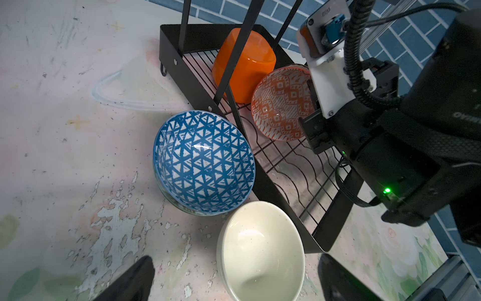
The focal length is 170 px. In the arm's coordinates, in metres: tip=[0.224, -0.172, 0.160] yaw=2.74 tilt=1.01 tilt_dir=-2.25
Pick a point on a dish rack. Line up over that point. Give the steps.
Dish rack: pixel (294, 183)
Spot straight below the gripper: (183, 262)
Gap right in the picture ≈ 0.201 m
Gap up in the picture ≈ 0.129 m
Picture right, in the arm's axes = (cos(yaw), sin(yaw)) = (cos(2.74), sin(2.74)) = (-0.920, 0.391)
Picture up, in the arm's axes = (-sin(yaw), cos(yaw)) = (-0.391, -0.920)
Move = gap right × picture right + gap up × picture up = 0.201 × (-0.920, 0.391) + 0.129 × (-0.391, -0.920) = (-0.235, -0.040) m
Goal = tip + move = (0.224, -0.172) + (-0.235, -0.040) = (-0.011, -0.212) m
Distance to move = √((-0.235)² + (-0.040)²) = 0.238 m
Lined up already (within 0.02 m)? 0.238 ≥ 0.02, so no
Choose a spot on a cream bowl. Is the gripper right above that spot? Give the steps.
Cream bowl: pixel (261, 264)
Spot straight below the gripper: (183, 262)
Gap right in the picture ≈ 0.108 m
Gap up in the picture ≈ -0.003 m
Picture right, in the arm's axes = (cos(yaw), sin(yaw)) = (cos(2.74), sin(2.74)) = (-0.920, 0.391)
Picture up, in the arm's axes = (-sin(yaw), cos(yaw)) = (-0.391, -0.920)
Move = gap right × picture right + gap up × picture up = 0.108 × (-0.920, 0.391) + (-0.003) × (-0.391, -0.920) = (-0.098, 0.045) m
Goal = tip + move = (0.224, -0.172) + (-0.098, 0.045) = (0.126, -0.127) m
Distance to move = √((-0.098)² + 0.045²) = 0.108 m
Lined up (within 0.02 m)? 0.108 ≥ 0.02, so no
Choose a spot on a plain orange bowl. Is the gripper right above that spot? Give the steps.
Plain orange bowl: pixel (256, 63)
Spot straight below the gripper: (183, 262)
Gap right in the picture ≈ 0.064 m
Gap up in the picture ≈ 0.272 m
Picture right, in the arm's axes = (cos(yaw), sin(yaw)) = (cos(2.74), sin(2.74)) = (-0.920, 0.391)
Picture up, in the arm's axes = (-sin(yaw), cos(yaw)) = (-0.391, -0.920)
Move = gap right × picture right + gap up × picture up = 0.064 × (-0.920, 0.391) + 0.272 × (-0.391, -0.920) = (-0.165, -0.225) m
Goal = tip + move = (0.224, -0.172) + (-0.165, -0.225) = (0.059, -0.397) m
Distance to move = √((-0.165)² + (-0.225)²) = 0.279 m
Lined up (within 0.02 m)? 0.279 ≥ 0.02, so no
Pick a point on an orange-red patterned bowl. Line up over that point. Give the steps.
Orange-red patterned bowl: pixel (281, 97)
Spot straight below the gripper: (183, 262)
Gap right in the picture ≈ 0.124 m
Gap up in the picture ≈ 0.241 m
Picture right, in the arm's axes = (cos(yaw), sin(yaw)) = (cos(2.74), sin(2.74)) = (-0.920, 0.391)
Picture up, in the arm's axes = (-sin(yaw), cos(yaw)) = (-0.391, -0.920)
Move = gap right × picture right + gap up × picture up = 0.124 × (-0.920, 0.391) + 0.241 × (-0.391, -0.920) = (-0.208, -0.173) m
Goal = tip + move = (0.224, -0.172) + (-0.208, -0.173) = (0.016, -0.345) m
Distance to move = √((-0.208)² + (-0.173)²) = 0.271 m
Lined up already (within 0.02 m)? 0.271 ≥ 0.02, so no
